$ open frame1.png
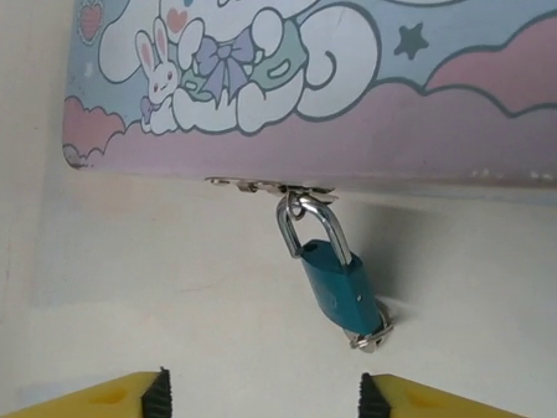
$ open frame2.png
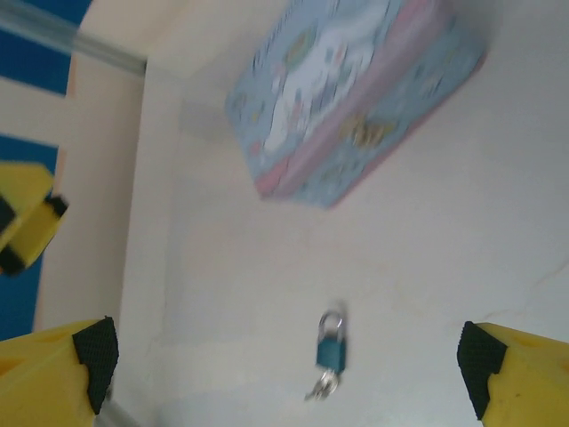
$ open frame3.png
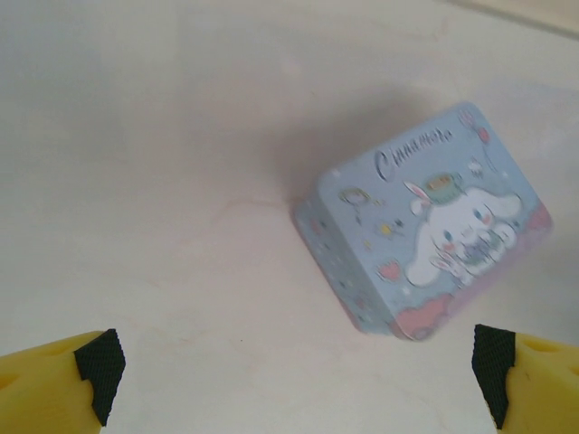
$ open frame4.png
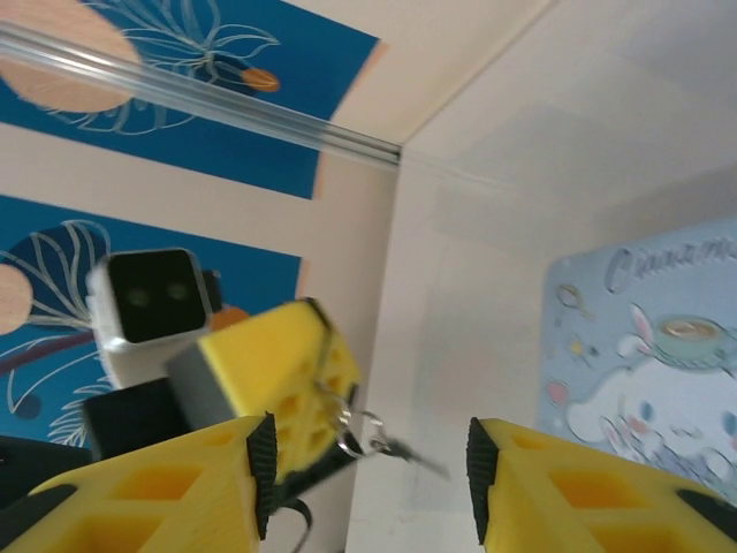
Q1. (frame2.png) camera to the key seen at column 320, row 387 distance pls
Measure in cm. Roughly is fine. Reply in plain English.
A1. As far as I can tell, the key seen at column 320, row 387 is 29 centimeters from the camera.

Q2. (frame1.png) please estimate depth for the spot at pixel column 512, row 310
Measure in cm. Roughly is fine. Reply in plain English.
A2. The depth of the spot at pixel column 512, row 310 is 13 centimeters.

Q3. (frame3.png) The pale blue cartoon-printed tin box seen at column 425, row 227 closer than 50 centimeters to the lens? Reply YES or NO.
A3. YES

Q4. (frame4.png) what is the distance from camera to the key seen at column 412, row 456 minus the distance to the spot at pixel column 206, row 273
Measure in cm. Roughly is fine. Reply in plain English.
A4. How much farther the key seen at column 412, row 456 is than the spot at pixel column 206, row 273 from the camera: 32 centimeters.

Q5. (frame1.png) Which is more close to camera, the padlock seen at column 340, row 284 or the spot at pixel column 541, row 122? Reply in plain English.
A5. Comparing how far the padlock seen at column 340, row 284 and the spot at pixel column 541, row 122 are from the camera, the nearer is the spot at pixel column 541, row 122.

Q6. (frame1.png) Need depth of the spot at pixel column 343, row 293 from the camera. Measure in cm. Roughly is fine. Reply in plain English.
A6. The spot at pixel column 343, row 293 sits 14 centimeters from the camera.

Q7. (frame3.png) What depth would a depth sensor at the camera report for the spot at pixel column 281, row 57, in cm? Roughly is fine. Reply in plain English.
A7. The depth of the spot at pixel column 281, row 57 is 35 centimeters.

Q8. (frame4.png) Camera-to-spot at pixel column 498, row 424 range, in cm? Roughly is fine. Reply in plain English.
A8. From where the picture was taken, the spot at pixel column 498, row 424 is about 8 centimeters away.

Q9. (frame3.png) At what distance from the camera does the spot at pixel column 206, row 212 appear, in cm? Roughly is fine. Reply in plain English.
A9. Along the camera's viewing axis, the spot at pixel column 206, row 212 is 29 centimeters out.

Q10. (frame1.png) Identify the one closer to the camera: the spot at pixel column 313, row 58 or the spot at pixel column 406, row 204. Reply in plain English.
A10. For the spot at pixel column 313, row 58 versus the spot at pixel column 406, row 204, closer to the camera is the spot at pixel column 313, row 58.

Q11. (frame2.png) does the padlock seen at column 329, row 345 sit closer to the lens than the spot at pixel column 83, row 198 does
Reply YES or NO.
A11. YES

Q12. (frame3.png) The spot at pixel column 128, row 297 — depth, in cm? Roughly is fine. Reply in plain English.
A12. Looking through the camera, the spot at pixel column 128, row 297 is about 26 centimeters away.

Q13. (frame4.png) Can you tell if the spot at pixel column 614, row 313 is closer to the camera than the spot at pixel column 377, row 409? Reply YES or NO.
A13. YES

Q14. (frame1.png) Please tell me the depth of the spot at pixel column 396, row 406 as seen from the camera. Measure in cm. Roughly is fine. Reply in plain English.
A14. The camera is separated from the spot at pixel column 396, row 406 by 8 centimeters.

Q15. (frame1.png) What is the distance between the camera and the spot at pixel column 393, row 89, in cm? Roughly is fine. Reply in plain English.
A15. The range from the camera to the spot at pixel column 393, row 89 is 8 centimeters.

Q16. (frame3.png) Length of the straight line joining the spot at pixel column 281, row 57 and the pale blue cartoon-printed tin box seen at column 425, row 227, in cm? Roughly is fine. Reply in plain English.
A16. The distance separating the spot at pixel column 281, row 57 and the pale blue cartoon-printed tin box seen at column 425, row 227 is roughly 22 centimeters.

